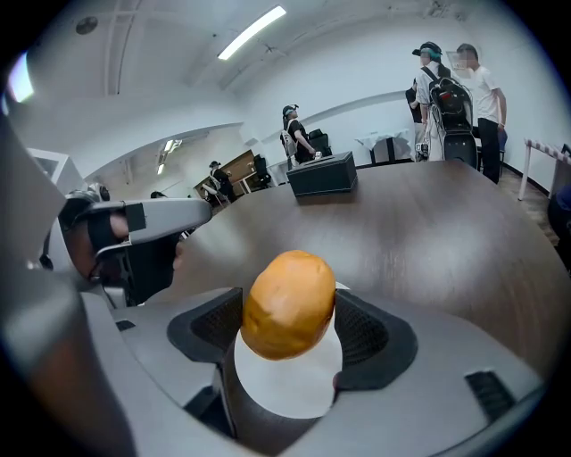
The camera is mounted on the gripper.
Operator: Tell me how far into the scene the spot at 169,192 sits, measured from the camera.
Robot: 604.4 centimeters
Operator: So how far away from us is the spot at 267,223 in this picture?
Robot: 43.5 centimeters
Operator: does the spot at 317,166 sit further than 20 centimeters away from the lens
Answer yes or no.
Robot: Yes
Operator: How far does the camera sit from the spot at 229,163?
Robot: 498.6 centimeters
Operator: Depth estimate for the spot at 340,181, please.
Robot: 39.2 centimeters
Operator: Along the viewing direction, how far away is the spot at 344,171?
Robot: 36.7 centimeters
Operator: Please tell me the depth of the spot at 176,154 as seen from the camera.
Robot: 585.8 centimeters
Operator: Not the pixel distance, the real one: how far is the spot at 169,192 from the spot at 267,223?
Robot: 867.4 centimeters
